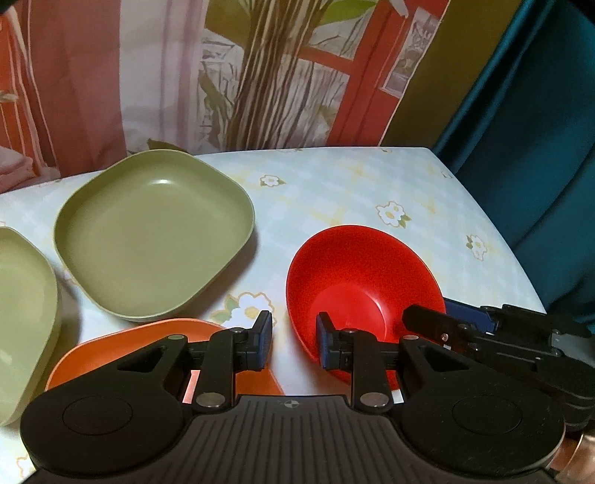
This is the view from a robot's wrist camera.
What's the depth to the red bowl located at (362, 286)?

Approximately 0.210m

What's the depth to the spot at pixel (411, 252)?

Approximately 0.189m

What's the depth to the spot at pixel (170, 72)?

Approximately 0.240m

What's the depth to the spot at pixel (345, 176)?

Approximately 0.319m

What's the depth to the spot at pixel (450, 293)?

Approximately 0.252m

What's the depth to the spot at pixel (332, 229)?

Approximately 0.189m

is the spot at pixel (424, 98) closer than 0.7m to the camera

Yep

